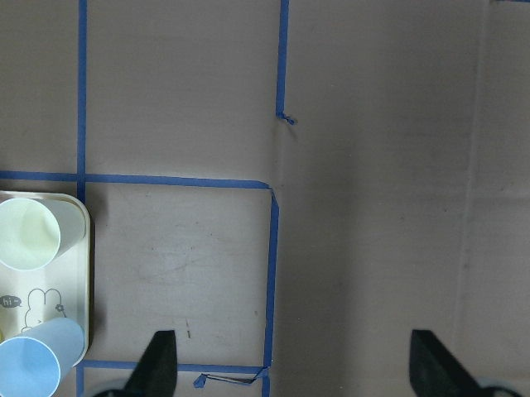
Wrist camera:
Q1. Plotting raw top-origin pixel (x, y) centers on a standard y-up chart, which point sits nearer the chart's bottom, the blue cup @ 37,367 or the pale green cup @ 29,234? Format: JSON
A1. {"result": "the pale green cup"}

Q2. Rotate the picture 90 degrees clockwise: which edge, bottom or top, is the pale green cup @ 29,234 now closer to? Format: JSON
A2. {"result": "top"}

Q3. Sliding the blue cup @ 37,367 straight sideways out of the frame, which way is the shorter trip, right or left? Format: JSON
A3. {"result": "left"}

